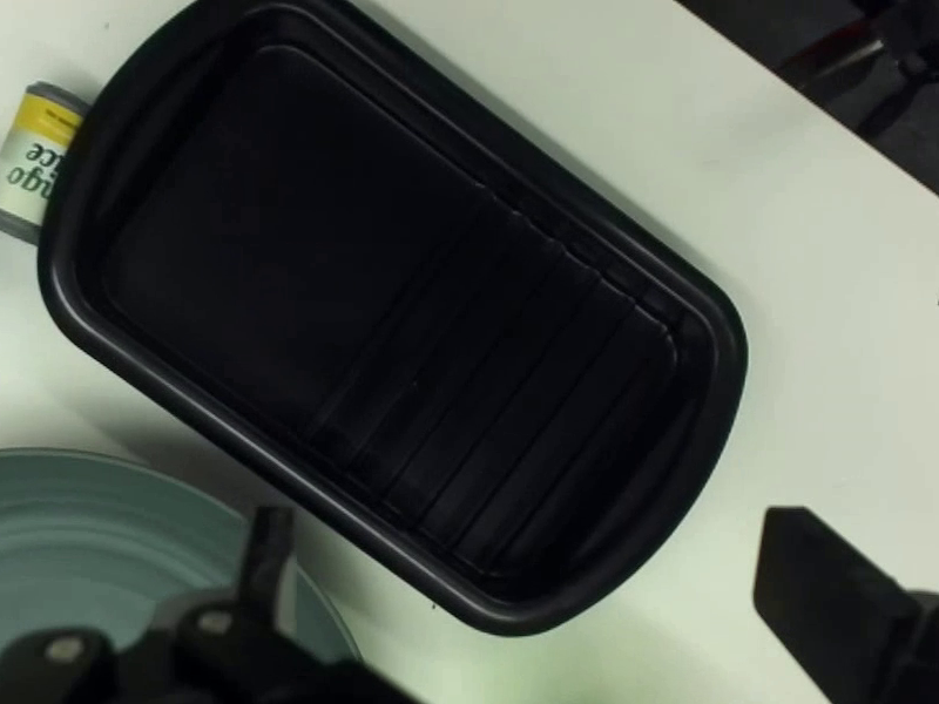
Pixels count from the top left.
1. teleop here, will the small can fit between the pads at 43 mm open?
yes
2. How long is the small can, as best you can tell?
56 mm
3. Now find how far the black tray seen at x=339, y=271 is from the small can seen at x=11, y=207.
123 mm
